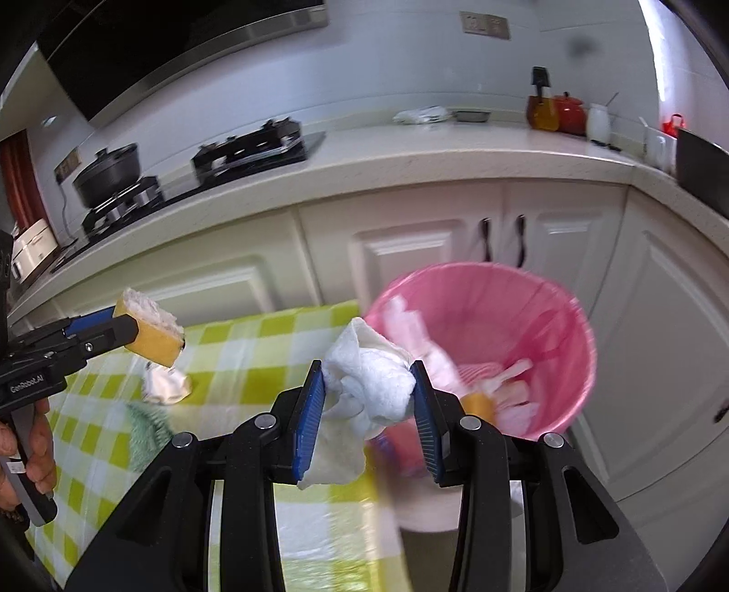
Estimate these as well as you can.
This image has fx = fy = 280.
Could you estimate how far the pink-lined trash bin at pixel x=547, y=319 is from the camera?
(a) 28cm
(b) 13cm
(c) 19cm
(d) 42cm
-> a
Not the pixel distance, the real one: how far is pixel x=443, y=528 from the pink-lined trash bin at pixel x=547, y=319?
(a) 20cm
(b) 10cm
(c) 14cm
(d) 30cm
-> d
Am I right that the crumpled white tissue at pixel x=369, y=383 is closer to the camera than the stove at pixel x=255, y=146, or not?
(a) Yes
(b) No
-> a
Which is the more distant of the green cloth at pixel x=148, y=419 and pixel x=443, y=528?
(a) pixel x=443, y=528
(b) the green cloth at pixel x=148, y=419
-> a
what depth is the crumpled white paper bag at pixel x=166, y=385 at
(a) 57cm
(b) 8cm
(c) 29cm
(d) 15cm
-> c
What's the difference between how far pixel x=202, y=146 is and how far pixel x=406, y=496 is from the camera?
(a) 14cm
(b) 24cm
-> a
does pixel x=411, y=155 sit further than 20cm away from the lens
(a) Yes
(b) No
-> a
